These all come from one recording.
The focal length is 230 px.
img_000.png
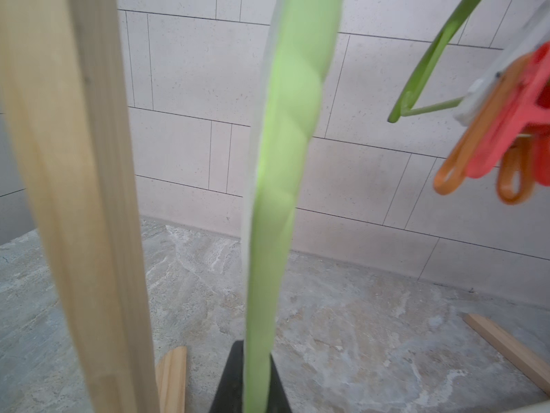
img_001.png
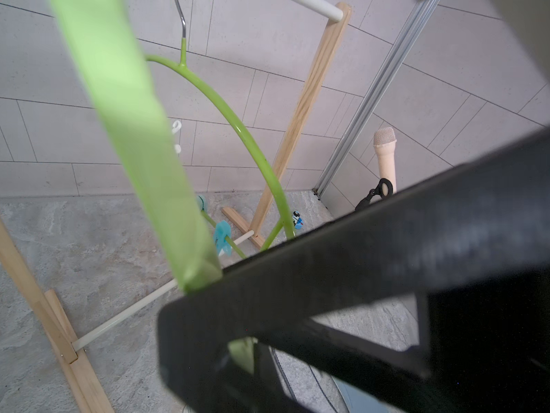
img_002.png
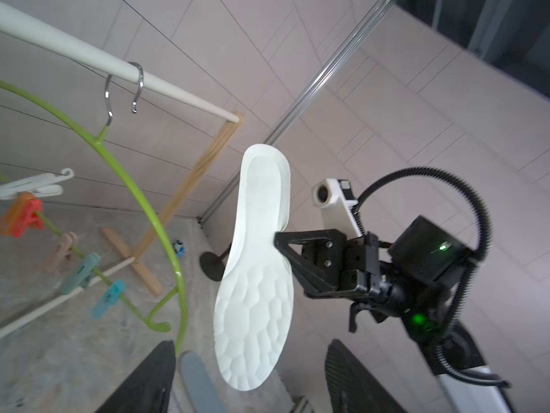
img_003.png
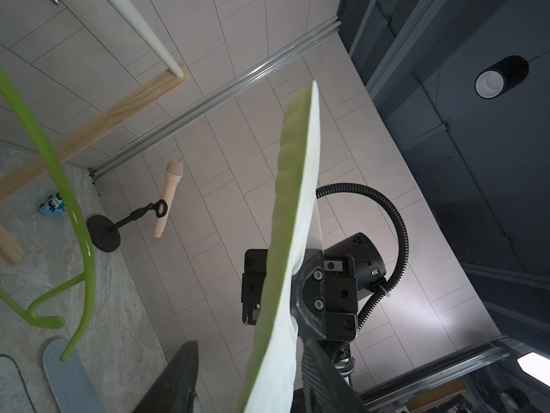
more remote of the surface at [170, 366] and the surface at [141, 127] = The surface at [141, 127]
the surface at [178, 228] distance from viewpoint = 30.0 in
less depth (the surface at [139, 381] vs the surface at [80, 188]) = The surface at [139, 381]
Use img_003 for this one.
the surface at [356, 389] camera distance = 28.6 in
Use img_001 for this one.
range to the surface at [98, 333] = 12.7 in
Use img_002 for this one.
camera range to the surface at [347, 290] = 9.9 in
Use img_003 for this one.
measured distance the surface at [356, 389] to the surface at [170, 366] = 33.8 in
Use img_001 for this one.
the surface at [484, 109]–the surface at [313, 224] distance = 18.1 in
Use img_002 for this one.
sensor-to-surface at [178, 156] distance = 27.1 in
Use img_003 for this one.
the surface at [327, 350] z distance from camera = 11.6 in
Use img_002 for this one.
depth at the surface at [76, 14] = 13.9 in
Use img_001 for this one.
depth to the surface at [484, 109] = 22.6 in
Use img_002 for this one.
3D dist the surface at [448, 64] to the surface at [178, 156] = 31.1 in
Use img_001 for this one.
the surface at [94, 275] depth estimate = 15.3 in
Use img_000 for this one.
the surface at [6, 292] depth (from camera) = 9.8 in
